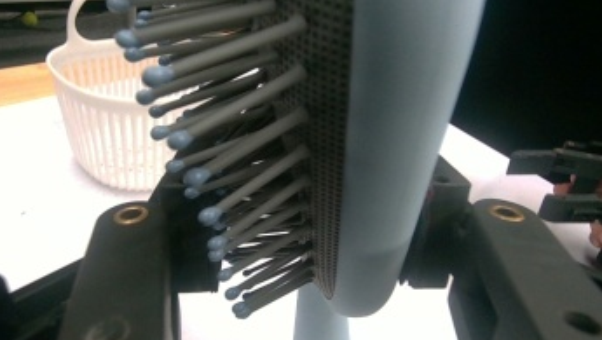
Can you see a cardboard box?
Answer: nope
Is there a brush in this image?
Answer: yep
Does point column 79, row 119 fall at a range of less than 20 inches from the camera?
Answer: yep
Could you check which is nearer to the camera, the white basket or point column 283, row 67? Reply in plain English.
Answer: Pretty sure it's point column 283, row 67.
